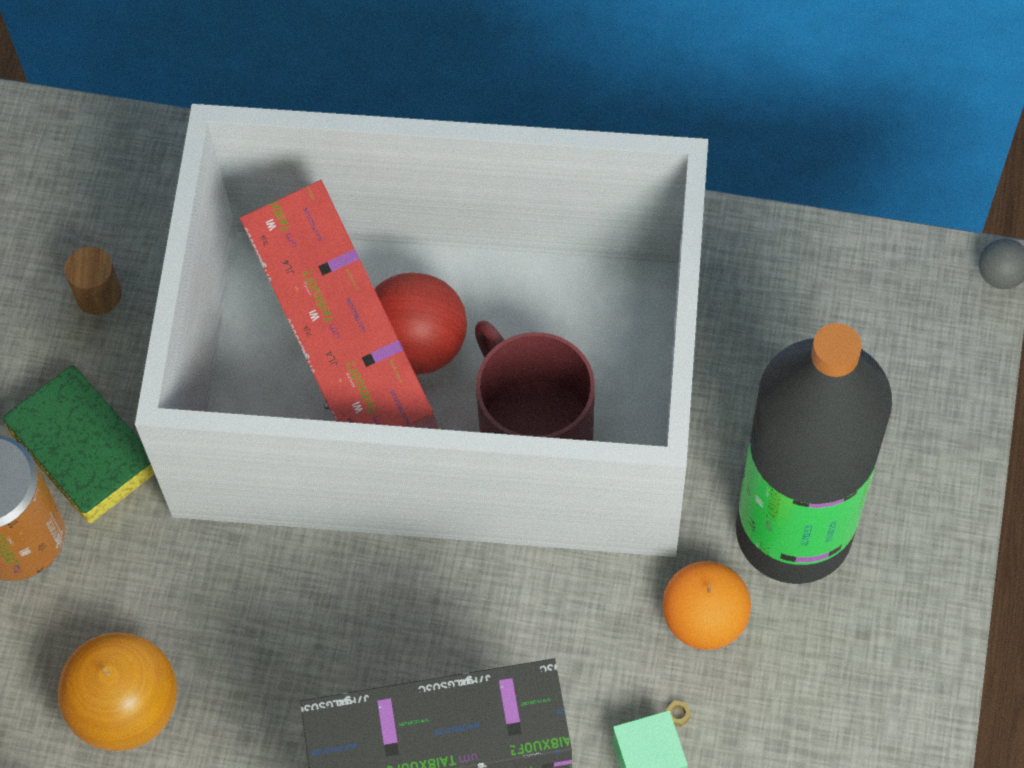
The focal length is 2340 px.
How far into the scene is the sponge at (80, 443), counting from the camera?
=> 1.77 m
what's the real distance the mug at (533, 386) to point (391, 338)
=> 0.17 m
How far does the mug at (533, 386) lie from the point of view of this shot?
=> 1.80 m
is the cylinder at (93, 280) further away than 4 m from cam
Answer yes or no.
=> no
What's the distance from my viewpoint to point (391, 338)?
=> 1.67 m
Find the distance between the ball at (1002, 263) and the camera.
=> 1.80 m
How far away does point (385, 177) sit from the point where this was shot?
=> 1.77 m
